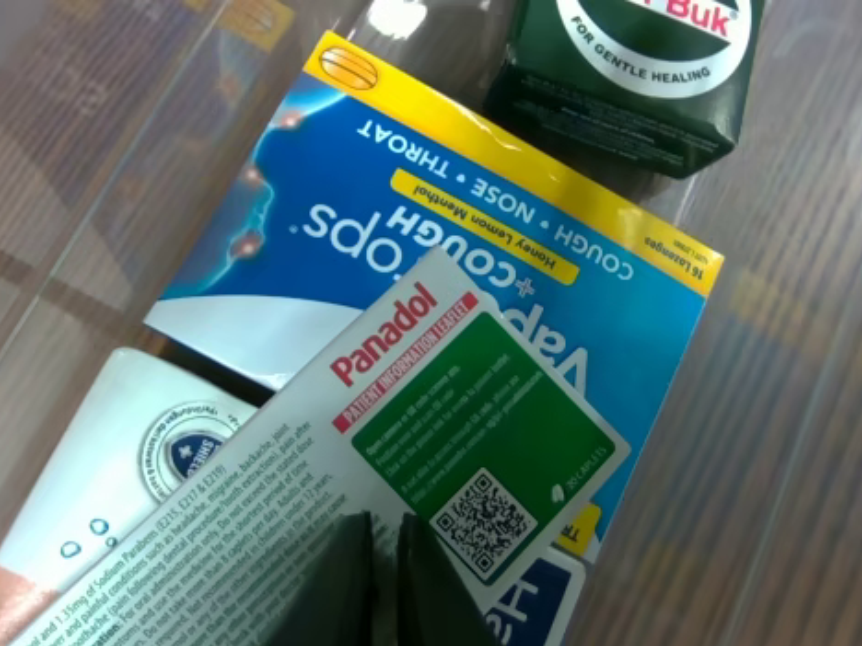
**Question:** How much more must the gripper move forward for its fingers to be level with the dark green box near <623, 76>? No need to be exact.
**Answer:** The dark green box near <623, 76> is 9cm ahead.

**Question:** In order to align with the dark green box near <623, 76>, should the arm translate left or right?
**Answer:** I'd say right.

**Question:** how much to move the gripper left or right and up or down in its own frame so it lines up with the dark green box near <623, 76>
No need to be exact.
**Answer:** It's 6cm right and 6cm up in the gripper's frame.

